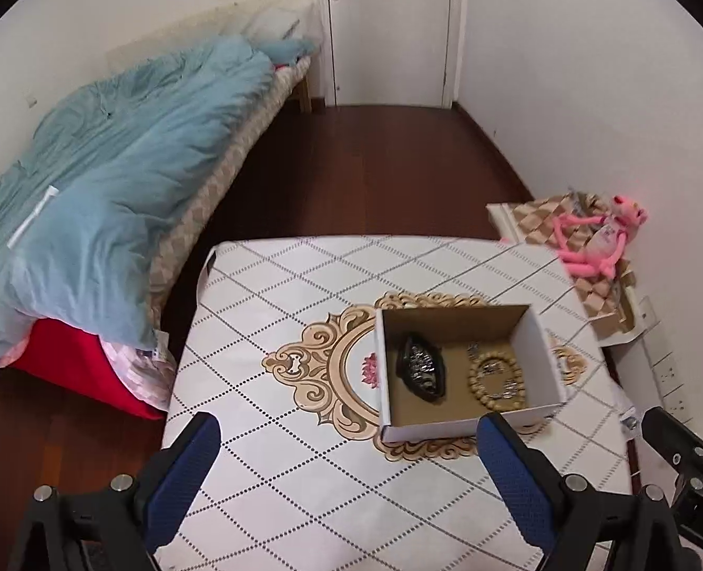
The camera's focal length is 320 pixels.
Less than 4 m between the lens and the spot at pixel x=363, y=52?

Yes

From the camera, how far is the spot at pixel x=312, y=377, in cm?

Approx. 34.9 cm

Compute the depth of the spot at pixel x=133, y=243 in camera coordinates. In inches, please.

Approx. 15.5 in

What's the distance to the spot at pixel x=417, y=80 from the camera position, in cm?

Approx. 198.2 cm

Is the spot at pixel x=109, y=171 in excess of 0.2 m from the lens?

Yes

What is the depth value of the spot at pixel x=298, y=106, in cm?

Approx. 212.3 cm

